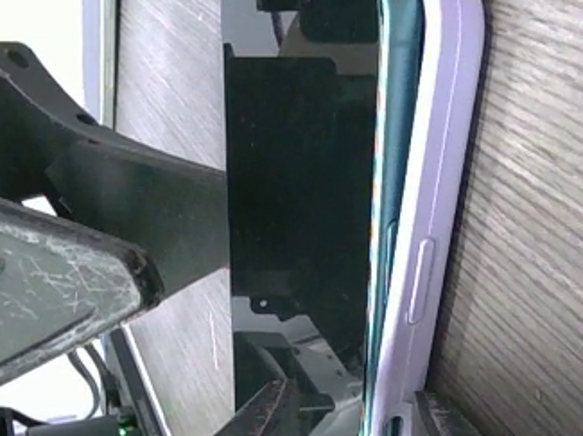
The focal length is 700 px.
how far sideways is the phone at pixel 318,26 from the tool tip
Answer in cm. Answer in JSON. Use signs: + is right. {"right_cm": -0.7}
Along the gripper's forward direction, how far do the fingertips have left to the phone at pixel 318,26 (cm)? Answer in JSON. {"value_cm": 4.6}
